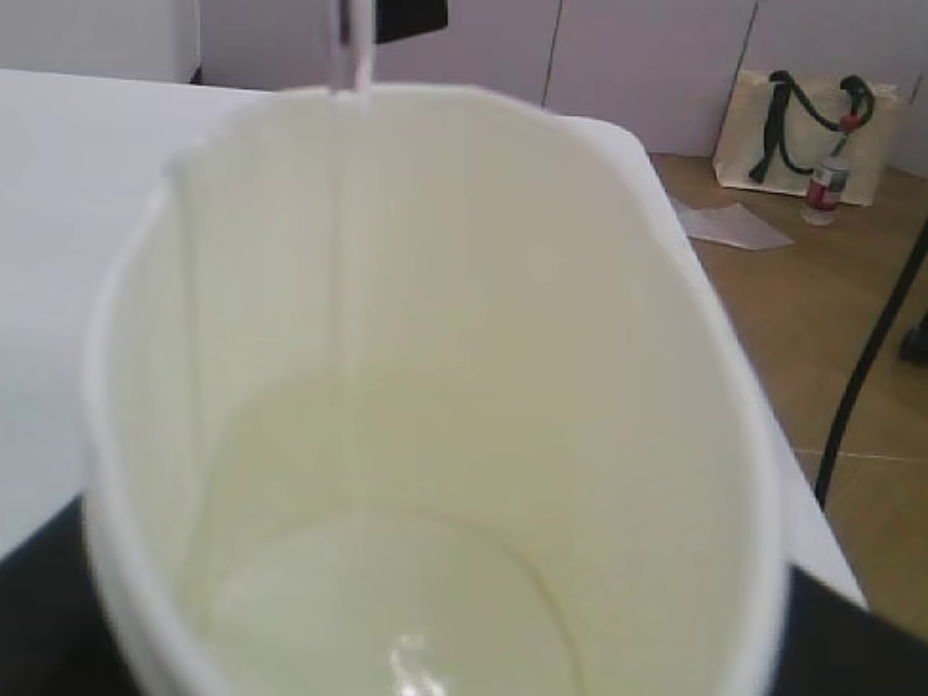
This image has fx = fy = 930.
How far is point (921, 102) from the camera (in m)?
2.095
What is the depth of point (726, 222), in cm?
188.5
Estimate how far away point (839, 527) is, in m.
1.165
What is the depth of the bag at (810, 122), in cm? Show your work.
Real span ≈ 24.8 cm
Endpoints: (801, 195), (816, 80)
Apparent span = √((816 - 801)² + (195 - 80)²) = 116 px
Depth = focal length × real span / apparent span = 930 × 24.8 / 116 = 198.8 cm
